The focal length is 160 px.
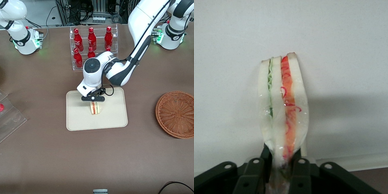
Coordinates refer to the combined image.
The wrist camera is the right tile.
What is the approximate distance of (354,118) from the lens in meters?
0.222

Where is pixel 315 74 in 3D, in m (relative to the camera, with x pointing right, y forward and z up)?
(0.033, 0.212, 0.030)

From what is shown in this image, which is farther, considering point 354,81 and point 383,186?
point 383,186

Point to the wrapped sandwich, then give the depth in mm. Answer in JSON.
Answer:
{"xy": [283, 109], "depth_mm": 141}

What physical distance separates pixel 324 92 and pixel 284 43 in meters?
0.084

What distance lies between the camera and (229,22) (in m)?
0.201

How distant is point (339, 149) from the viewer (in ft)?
0.754

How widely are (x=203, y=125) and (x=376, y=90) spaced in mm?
249

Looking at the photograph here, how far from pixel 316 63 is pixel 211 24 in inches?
5.63

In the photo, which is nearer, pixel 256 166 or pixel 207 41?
pixel 256 166

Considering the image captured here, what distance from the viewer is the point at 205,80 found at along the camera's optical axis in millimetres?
213

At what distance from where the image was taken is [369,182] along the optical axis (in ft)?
0.786

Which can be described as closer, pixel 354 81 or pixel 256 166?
pixel 256 166

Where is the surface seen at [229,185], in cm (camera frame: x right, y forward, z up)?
(-4.1, 10.5, -6.0)

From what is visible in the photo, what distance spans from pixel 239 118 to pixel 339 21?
187 mm

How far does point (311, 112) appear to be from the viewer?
0.221 meters

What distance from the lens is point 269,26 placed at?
20.2cm

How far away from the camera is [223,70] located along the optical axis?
211mm
